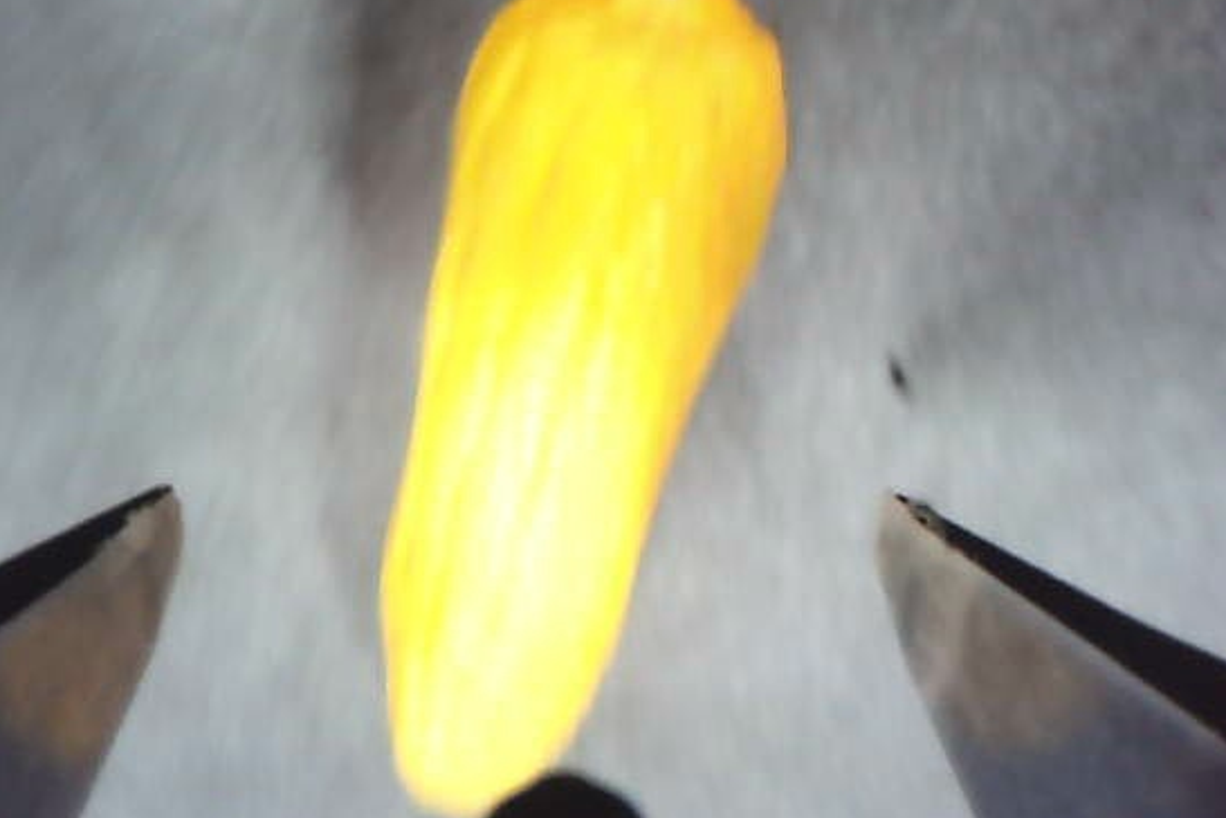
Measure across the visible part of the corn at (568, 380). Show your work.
Actual span: about 3.8 cm
Edge pixels: (423, 357), (695, 401)
Apparent span = sqrt((695 - 423)^2 + (401 - 357)^2) = 276 px
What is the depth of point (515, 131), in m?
0.12
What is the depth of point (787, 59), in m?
0.15
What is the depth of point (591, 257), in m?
0.12
